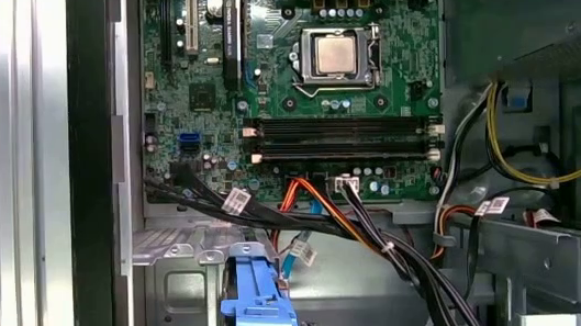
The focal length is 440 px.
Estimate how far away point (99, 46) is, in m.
0.20
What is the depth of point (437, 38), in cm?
35.7
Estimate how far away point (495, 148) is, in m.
0.33
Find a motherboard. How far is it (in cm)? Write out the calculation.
Position in the image: (291, 24)
Edges: (144, 58), (438, 58)
Apparent size = 438 - 144 = 294 px
Actual size ≈ 24.4 cm
Distance from the camera = focal length * actual size / apparent size = 440 * 24.4 / 294 = 36.5 cm
